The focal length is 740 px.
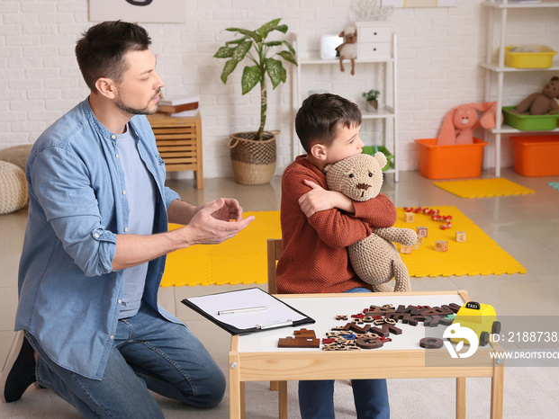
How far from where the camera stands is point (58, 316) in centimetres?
195

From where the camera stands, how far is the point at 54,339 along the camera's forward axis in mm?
1946

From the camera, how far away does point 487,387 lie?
2.31 metres

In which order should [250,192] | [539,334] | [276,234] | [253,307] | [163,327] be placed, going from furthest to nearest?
[250,192] → [276,234] → [539,334] → [163,327] → [253,307]

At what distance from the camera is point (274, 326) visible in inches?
63.8

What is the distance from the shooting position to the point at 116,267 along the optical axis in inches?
72.7

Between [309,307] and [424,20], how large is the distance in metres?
3.80

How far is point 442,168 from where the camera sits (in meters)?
5.10

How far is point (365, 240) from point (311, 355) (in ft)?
2.01

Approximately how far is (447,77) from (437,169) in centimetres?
69

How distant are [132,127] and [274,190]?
2.80 meters

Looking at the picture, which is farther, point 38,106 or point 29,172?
point 38,106

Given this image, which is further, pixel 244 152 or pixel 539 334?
pixel 244 152

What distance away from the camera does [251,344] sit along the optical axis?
61.0 inches

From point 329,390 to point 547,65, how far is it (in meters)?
3.65

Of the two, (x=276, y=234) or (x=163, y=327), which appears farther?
(x=276, y=234)

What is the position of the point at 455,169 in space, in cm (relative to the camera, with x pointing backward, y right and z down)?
(-511, 122, -28)

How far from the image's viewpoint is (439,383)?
235 cm

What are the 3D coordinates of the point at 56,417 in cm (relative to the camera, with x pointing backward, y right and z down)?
(-220, -66, 62)

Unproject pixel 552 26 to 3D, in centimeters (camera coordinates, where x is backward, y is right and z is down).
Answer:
(-521, 192, -129)

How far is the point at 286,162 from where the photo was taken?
5312mm

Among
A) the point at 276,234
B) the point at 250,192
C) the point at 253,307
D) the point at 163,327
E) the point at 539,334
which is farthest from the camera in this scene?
the point at 250,192

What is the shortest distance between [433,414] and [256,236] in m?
1.87
